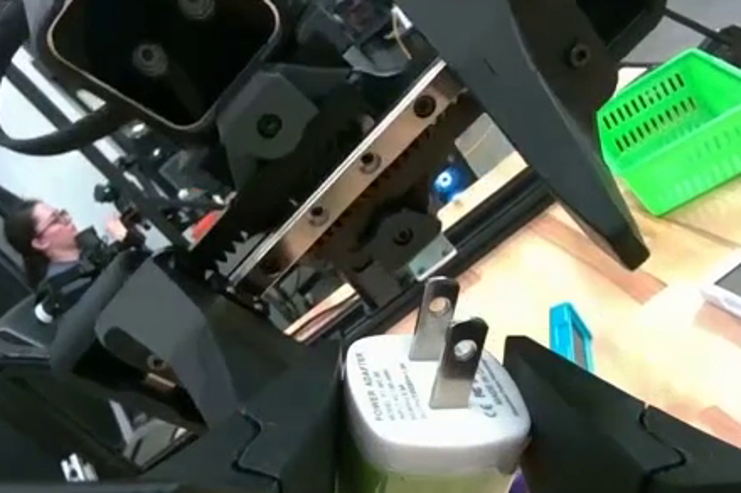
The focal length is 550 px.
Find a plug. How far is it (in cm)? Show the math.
Position in the image: (438, 416)
Edges: (347, 424), (525, 437)
Size in the image = √((525 - 347)² + (437 - 424)²) = 178 px
Physical size ≈ 2.9 cm
Distance from the camera = focal length × physical size / size in the image = 550 × 2.9 / 178 = 9.0 cm
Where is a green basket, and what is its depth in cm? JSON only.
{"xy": [703, 103], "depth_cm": 49.2}
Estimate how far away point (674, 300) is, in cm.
35.9
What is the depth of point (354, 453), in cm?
9.0
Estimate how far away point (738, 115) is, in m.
0.38
